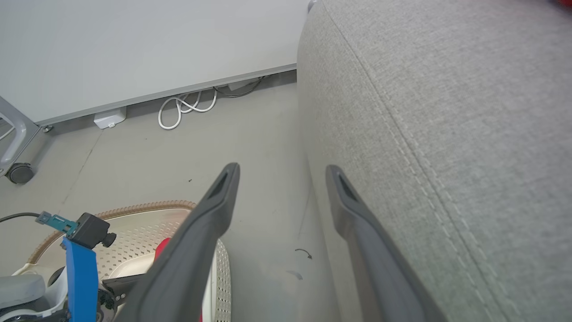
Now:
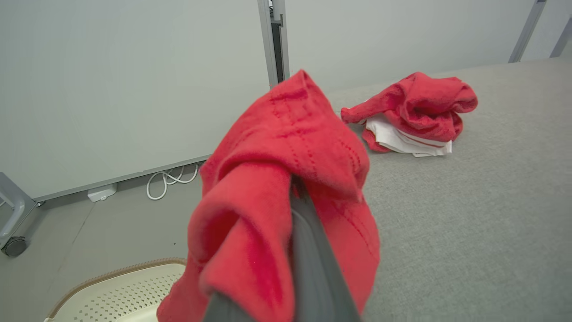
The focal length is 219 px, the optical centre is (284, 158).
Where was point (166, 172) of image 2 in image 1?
[180, 98]
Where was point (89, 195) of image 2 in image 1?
[96, 120]
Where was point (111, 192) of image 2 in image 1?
[120, 119]
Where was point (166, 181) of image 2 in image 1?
[180, 109]
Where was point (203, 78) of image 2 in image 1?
out of view
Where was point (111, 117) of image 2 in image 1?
[104, 16]
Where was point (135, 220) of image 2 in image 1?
[146, 151]
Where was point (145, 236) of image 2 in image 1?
[156, 170]
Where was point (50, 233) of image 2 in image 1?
[57, 161]
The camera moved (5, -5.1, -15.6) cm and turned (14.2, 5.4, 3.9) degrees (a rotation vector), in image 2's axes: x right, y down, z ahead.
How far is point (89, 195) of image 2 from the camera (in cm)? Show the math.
In image 1: (96, 120)
Lens distortion: too large to triangulate
Depth by eye ≈ 80.3 cm
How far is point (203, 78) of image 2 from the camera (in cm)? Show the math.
In image 1: out of view, so can't triangulate
Depth by eye ≈ 67.1 cm
